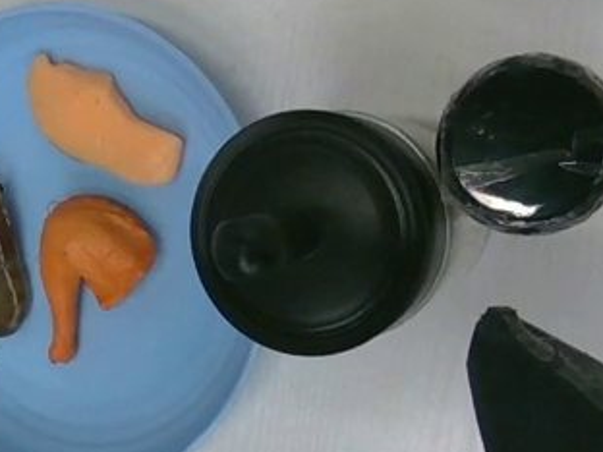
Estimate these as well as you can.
Is the width of the black-lidded jar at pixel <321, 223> greater than 9 cm? (Y/N) N.
Which direction, right or left, would a robot push the blue plate at pixel <93, 422> to get it to the black-lidded jar? Right.
In the image, is the blue plate at pixel <93, 422> up or down from the black-lidded jar? Down.
